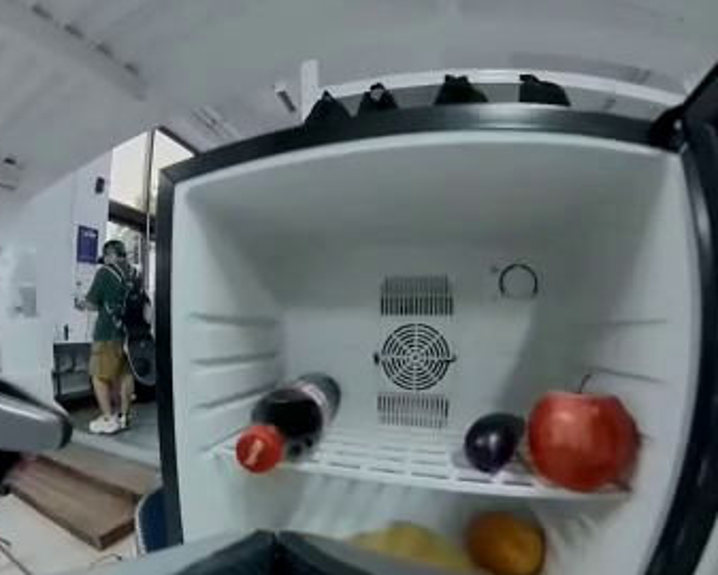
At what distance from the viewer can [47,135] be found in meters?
1.96

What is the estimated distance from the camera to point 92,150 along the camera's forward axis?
84.97 inches

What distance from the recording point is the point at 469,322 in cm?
39.7

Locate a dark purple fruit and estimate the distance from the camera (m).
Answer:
(493, 439), 0.235 m

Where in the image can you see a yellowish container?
(414, 550)

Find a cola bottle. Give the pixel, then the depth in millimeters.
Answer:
[286, 418], 222 millimeters

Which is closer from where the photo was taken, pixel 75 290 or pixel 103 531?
pixel 103 531

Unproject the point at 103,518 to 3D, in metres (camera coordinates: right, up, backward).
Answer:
(-1.478, -1.320, -1.169)

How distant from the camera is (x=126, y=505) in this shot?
1.36m

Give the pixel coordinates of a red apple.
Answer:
[582, 435]

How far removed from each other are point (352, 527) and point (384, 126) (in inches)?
18.24

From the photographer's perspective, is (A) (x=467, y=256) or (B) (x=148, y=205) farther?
(B) (x=148, y=205)

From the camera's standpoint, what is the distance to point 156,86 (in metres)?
1.87

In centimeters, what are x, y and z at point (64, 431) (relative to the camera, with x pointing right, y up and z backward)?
(-17.5, -7.8, -12.7)

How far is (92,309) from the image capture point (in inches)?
84.01

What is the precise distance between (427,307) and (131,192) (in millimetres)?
5216

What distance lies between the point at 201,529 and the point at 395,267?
0.37 metres

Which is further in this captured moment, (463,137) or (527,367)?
(527,367)

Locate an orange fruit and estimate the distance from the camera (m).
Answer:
(508,546), 0.288 m

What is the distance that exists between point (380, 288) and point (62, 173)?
3534mm

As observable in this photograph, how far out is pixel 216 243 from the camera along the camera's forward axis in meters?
0.29

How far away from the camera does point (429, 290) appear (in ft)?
1.35
